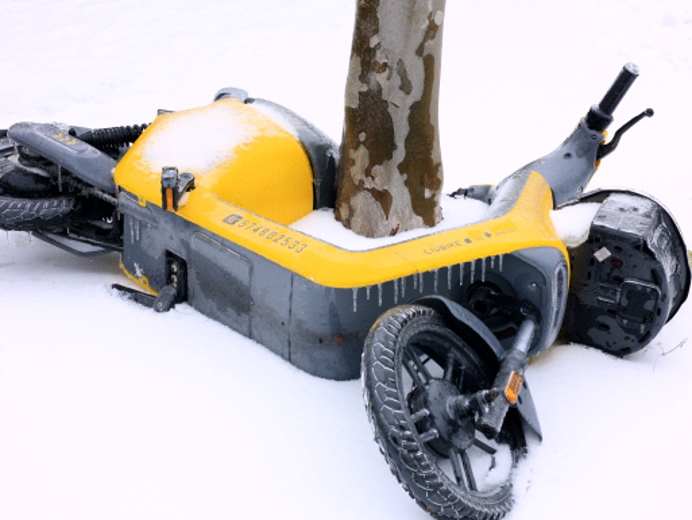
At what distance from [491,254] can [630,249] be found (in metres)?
0.64

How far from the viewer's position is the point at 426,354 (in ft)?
10.2

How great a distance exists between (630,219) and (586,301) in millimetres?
422

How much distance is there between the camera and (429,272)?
3216 mm

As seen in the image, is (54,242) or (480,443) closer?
(480,443)

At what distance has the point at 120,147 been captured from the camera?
463 centimetres

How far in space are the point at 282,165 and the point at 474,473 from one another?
193 cm

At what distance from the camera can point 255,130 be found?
4.10 metres

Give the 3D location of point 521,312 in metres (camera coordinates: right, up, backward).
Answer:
(0.74, -0.22, -3.30)

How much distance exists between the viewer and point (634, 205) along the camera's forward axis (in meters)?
3.65

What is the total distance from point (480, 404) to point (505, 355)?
0.33m

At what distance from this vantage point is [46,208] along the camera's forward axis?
3975 mm

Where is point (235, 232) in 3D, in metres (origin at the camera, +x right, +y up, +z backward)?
(-0.49, 0.12, -3.38)

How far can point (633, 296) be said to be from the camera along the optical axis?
3473 millimetres

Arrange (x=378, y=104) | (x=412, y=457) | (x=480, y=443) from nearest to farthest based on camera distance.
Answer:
(x=412, y=457)
(x=480, y=443)
(x=378, y=104)

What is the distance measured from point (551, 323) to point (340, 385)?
962 mm

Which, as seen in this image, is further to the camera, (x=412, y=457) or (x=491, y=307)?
(x=491, y=307)

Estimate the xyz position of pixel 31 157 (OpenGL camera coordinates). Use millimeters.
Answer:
(-1764, 576, -4273)

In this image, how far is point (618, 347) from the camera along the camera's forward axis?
360 centimetres

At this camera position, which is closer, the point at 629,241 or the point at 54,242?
the point at 629,241

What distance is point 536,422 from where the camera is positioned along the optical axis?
3.02 meters

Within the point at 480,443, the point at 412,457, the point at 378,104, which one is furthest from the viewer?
the point at 378,104

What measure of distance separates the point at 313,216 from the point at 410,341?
1631mm
